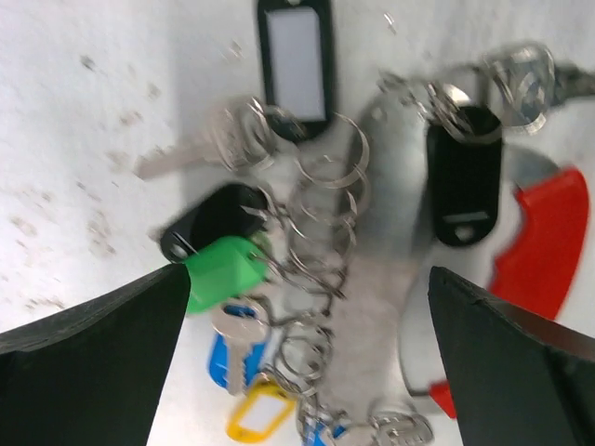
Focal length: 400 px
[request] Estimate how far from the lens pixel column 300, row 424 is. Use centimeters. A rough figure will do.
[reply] Roughly 19 cm
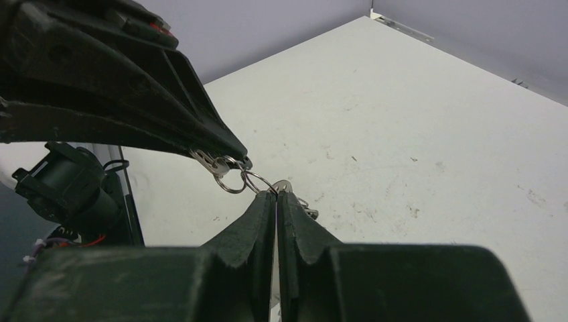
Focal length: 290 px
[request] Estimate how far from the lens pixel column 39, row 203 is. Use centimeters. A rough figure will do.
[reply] Roughly 34 cm
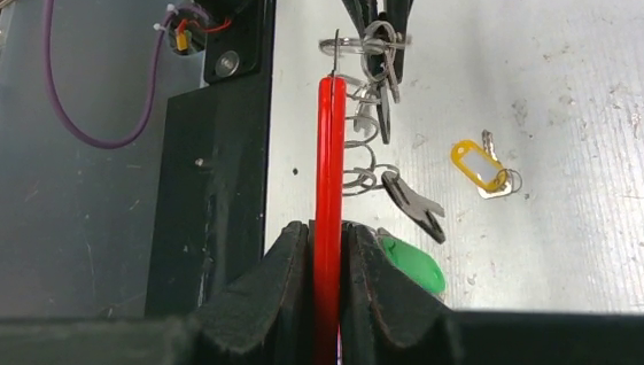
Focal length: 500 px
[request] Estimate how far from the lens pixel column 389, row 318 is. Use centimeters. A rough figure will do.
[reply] Roughly 8 cm
